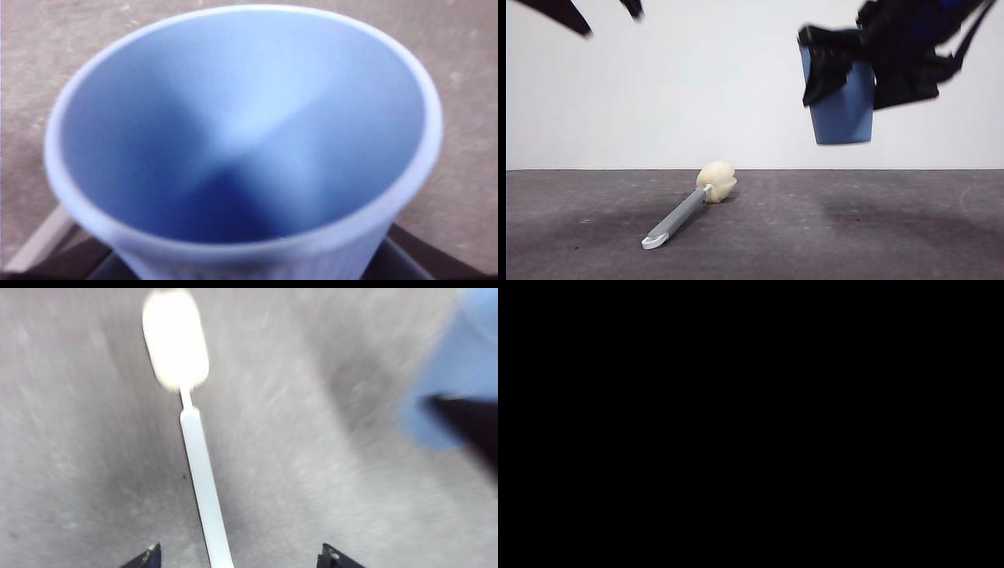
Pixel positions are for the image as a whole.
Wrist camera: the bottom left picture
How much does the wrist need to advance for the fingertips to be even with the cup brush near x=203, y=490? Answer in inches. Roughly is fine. The cup brush near x=203, y=490 is 7 inches ahead.
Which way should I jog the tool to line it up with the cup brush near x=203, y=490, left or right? Left, judging by the image.
